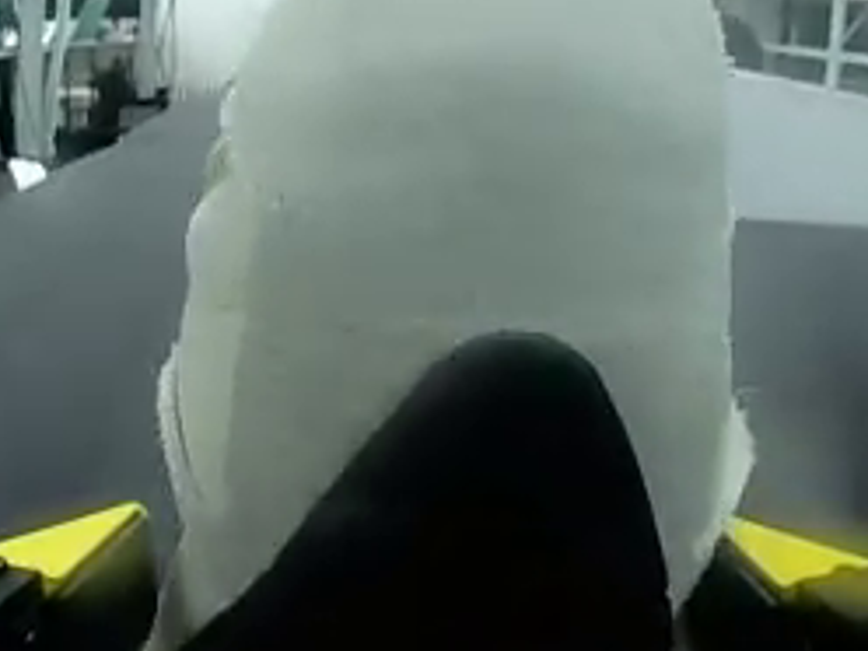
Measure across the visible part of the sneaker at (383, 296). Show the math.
True size ~ 6.3 cm
Edge pixels: (186, 277), (729, 330)
Size in the image = sqrt((729 - 186)**2 + (330 - 277)**2) = 546 px
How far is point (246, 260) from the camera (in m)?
0.077
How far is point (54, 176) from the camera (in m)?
0.462
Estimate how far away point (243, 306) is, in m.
0.077
